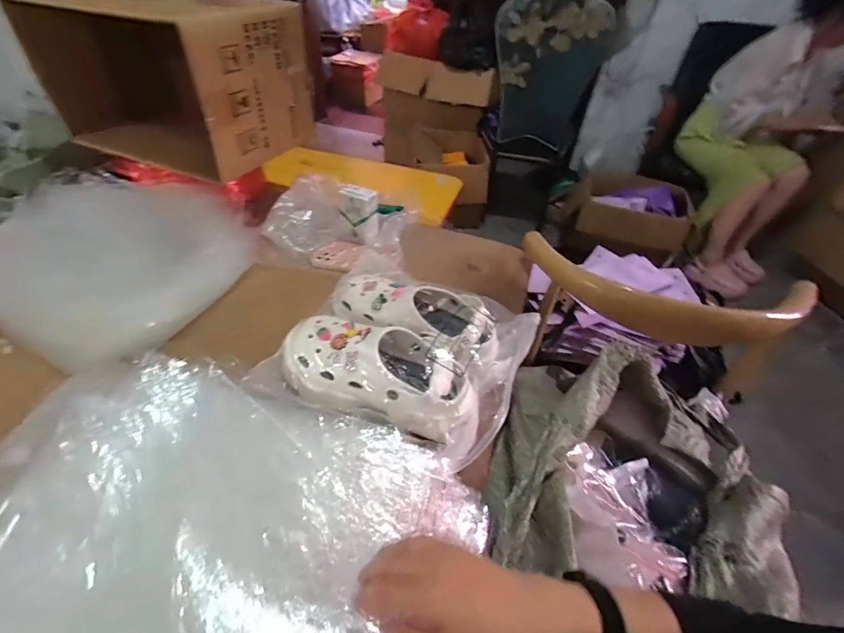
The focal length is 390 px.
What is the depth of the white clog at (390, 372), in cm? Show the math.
Edge pixels: (282, 342), (478, 405)
Actual size ~ 27.4 cm
Size in the image = sqrt((478 - 282)**2 + (405 - 342)**2) = 206 px
Distance from the camera = focal length * actual size / size in the image = 390 * 27.4 / 206 = 51.9 cm
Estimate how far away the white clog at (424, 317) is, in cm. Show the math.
Edge pixels: (337, 284), (497, 346)
Actual size ~ 25.9 cm
Size in the image = sqrt((497 - 337)**2 + (346 - 284)**2) = 172 px
Distance from the camera = focal length * actual size / size in the image = 390 * 25.9 / 172 = 58.7 cm
